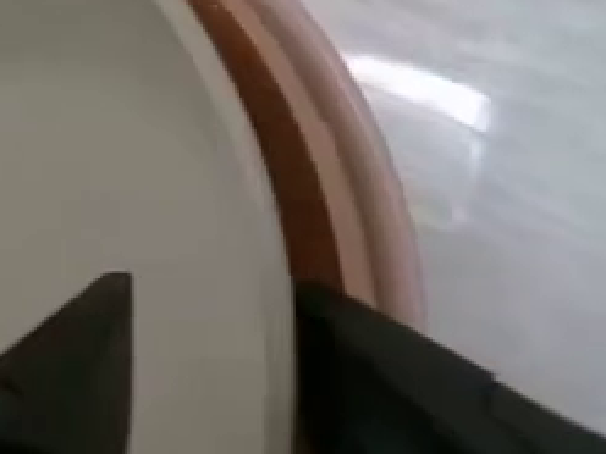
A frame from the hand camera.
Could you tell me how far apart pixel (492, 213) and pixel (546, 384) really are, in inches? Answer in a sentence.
The Euclidean distance from pixel (492, 213) to pixel (546, 384) measures 2 inches.

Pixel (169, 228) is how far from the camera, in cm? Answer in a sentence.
The estimated depth of pixel (169, 228) from the camera is 14 centimeters.

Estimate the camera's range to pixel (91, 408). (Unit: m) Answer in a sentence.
From where the picture was taken, pixel (91, 408) is about 0.07 meters away.

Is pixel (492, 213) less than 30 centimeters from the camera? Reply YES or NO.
YES.

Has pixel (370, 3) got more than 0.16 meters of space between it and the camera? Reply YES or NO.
YES.

